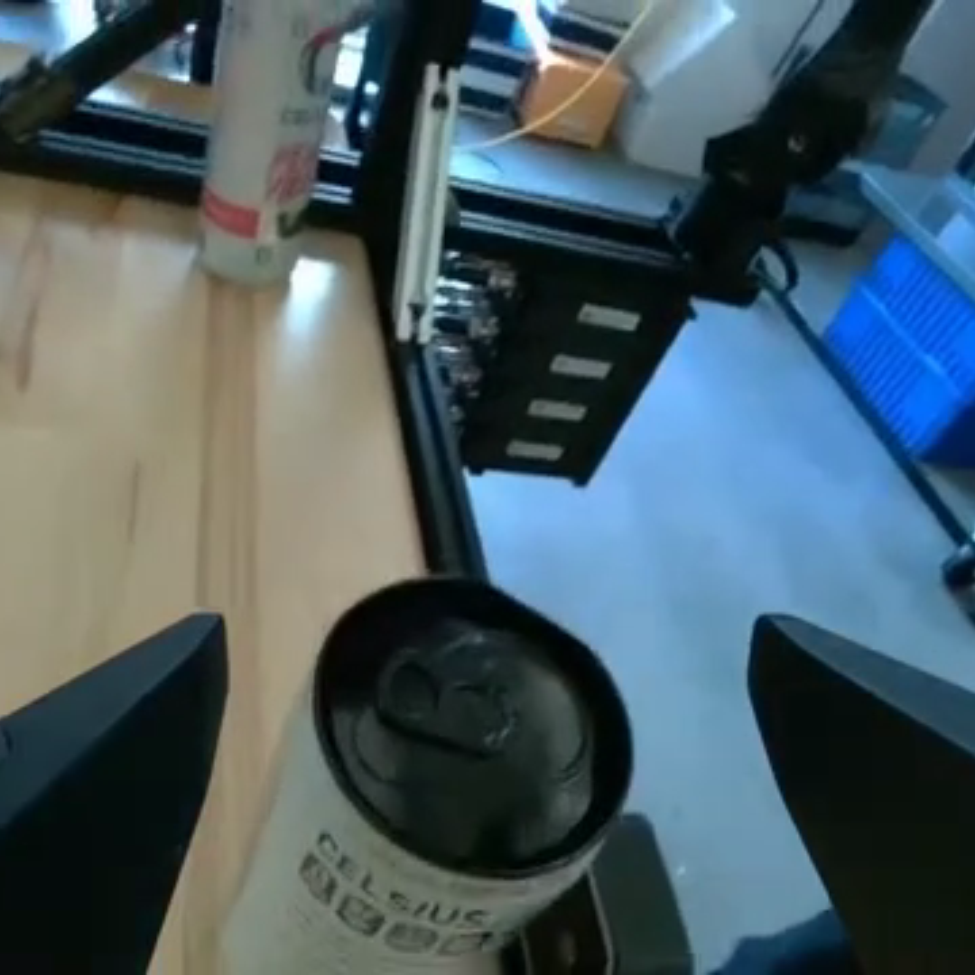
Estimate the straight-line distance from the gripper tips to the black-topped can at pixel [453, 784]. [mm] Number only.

33

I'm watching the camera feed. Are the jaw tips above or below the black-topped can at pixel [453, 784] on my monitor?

above

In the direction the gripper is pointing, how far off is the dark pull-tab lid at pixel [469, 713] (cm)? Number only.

2.3

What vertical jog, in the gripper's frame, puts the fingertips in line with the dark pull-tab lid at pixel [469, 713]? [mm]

down 25

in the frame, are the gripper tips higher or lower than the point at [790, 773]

higher

